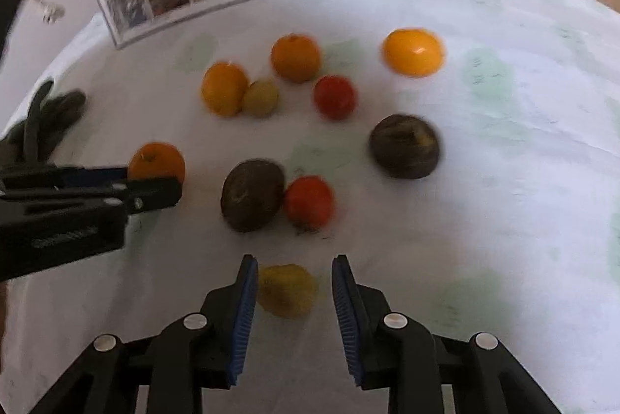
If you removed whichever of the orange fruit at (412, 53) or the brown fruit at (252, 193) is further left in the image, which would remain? the orange fruit
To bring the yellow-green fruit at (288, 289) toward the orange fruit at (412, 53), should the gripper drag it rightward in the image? yes
